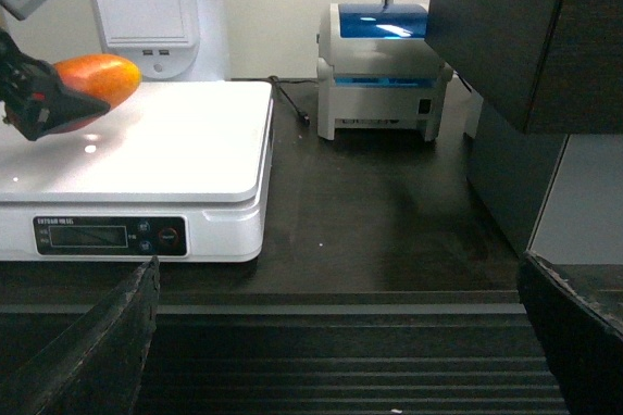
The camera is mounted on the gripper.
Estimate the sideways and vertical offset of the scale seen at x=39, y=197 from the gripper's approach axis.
left 0.225 meters, down 0.130 meters
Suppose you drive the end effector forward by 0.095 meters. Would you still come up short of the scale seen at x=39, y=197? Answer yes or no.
yes
